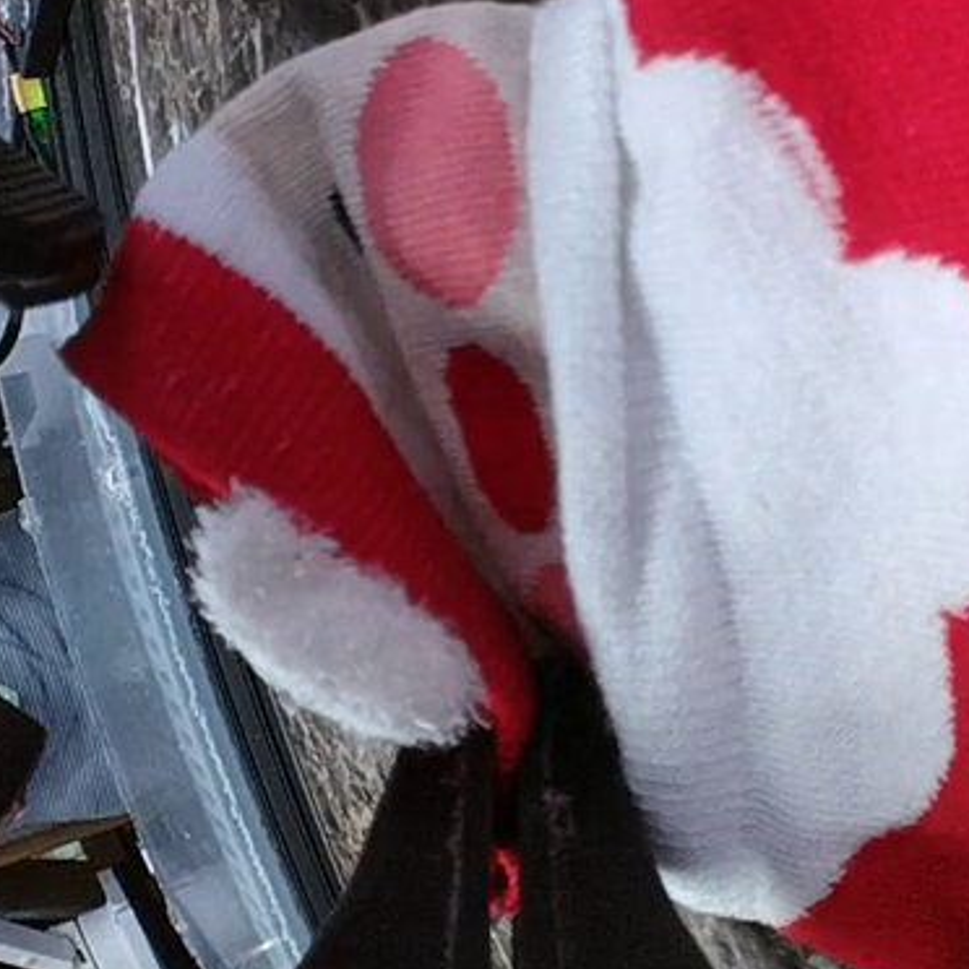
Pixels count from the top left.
Horizontal alignment with the red fabric near (230, 386) requires moving which way, left or right? Tell me briefly.
Left!
the depth at the red fabric near (230, 386) (meters)? Round it. Tell me briefly.
About 0.07 m from the camera.
